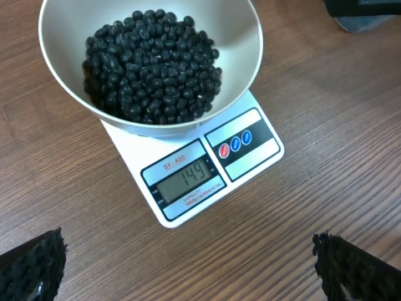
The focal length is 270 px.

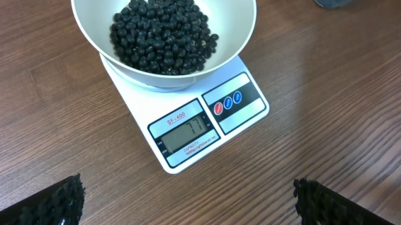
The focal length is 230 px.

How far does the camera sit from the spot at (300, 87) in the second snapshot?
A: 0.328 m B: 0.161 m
A
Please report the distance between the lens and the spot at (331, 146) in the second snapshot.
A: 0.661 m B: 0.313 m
B
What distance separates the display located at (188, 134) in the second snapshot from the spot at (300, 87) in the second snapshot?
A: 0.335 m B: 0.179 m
B
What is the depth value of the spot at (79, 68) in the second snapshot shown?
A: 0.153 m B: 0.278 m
B
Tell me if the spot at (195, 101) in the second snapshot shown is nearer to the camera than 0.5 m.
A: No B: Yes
B
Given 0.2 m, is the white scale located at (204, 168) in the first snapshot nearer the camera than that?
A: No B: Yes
A
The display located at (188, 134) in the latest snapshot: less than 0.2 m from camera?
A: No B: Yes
A
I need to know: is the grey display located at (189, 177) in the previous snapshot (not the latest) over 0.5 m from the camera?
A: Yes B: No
B
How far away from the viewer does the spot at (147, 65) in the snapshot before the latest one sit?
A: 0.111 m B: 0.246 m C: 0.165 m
B
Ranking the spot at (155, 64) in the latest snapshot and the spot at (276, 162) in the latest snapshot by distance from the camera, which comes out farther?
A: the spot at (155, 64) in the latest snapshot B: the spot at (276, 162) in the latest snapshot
B
